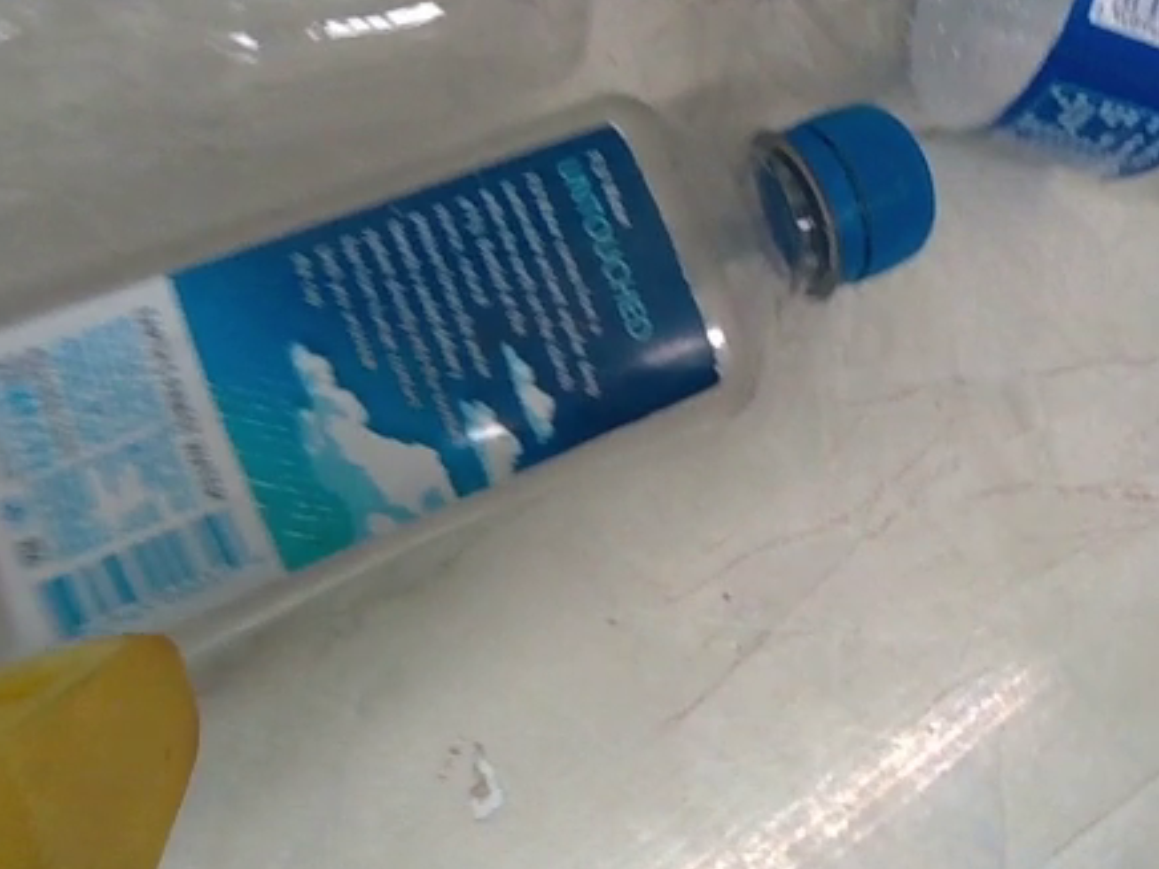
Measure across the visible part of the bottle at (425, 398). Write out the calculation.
True size ≈ 4.6 cm
Edge pixels: (357, 185), (464, 519)
Size in pixels = √((464 − 357)² + (519 − 185)²) = 351 px
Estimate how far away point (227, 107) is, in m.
0.149
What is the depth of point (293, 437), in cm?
12.7
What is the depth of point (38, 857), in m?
0.073
